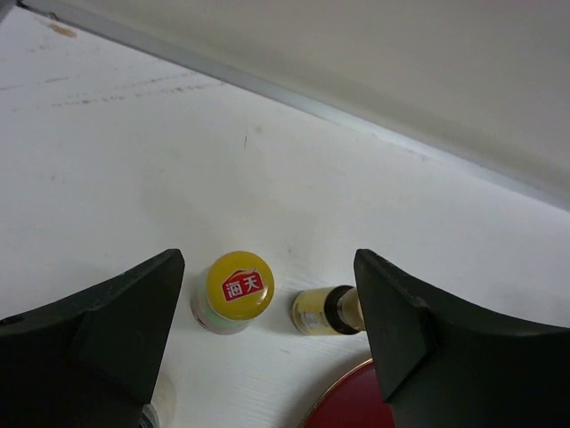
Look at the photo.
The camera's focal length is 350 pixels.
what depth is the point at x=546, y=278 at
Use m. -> Estimated at 0.433 m.
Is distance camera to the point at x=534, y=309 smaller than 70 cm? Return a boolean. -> True
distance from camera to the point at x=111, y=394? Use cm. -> About 8.8 cm.
